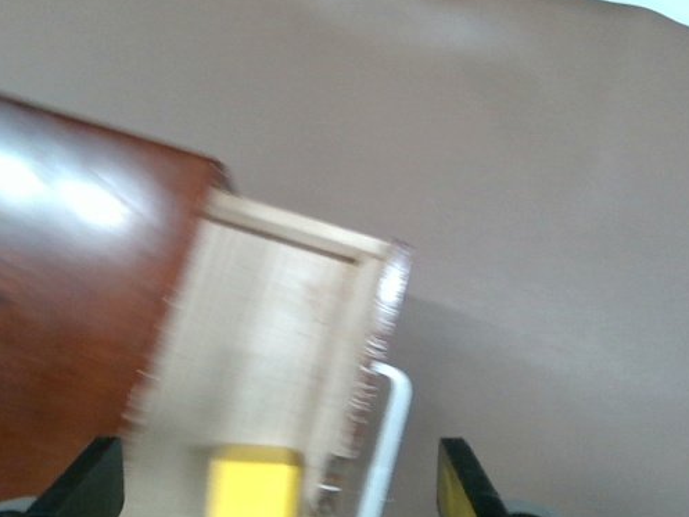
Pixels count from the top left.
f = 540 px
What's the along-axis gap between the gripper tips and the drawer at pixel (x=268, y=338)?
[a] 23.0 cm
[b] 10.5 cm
a
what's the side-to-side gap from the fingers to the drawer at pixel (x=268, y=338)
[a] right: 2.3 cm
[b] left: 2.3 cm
b
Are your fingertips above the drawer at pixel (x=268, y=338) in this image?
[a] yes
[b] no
b
